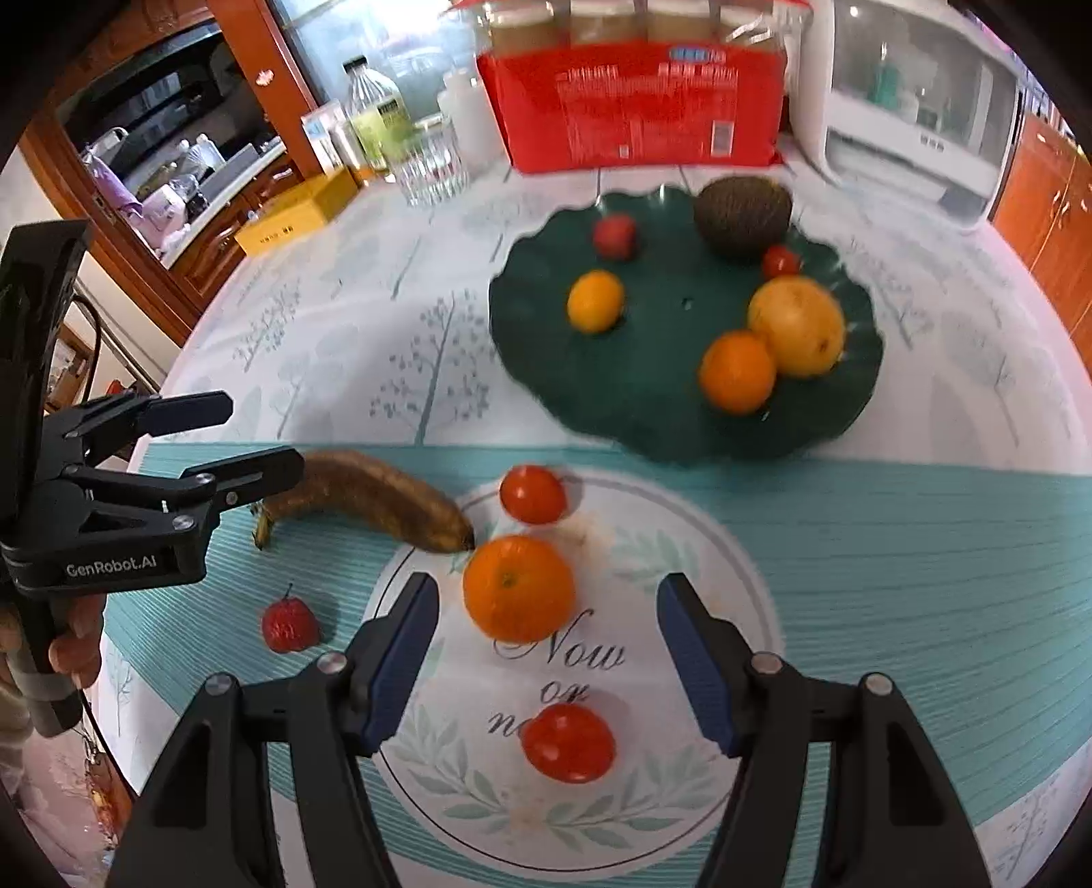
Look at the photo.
Q1. if the fingers only open to 3 cm, is the large orange located at column 517, row 584 too wide for them?
A1. yes

Q2. In the image, to move the cherry tomato located at column 566, row 741 to the large orange located at column 517, row 584, is the direction down or up?
A2. up

